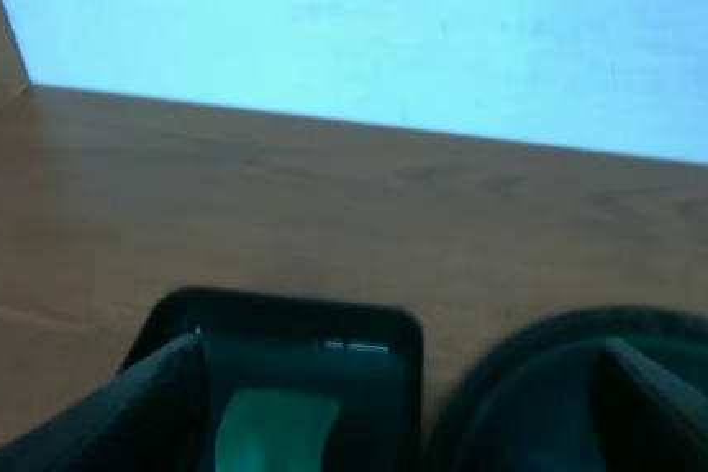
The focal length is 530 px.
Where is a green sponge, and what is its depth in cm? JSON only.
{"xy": [274, 431], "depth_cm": 30.7}
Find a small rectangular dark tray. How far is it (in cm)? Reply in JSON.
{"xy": [363, 323], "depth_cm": 38.4}
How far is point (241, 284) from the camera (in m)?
0.440
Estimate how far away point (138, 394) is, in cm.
7.3
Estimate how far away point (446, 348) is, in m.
0.406
